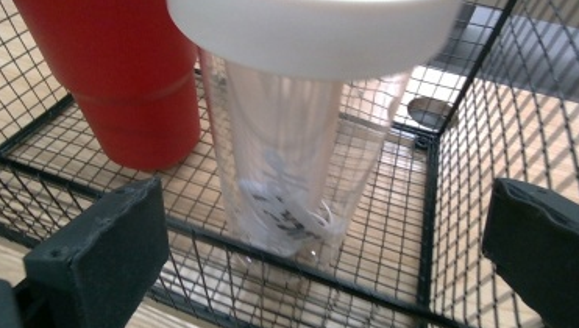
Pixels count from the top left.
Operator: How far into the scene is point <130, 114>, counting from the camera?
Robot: 19.7 cm
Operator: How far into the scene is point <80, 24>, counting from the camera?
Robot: 15.3 cm
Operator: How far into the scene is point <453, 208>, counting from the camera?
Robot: 24.2 cm
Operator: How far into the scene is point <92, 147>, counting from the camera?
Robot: 26.8 cm
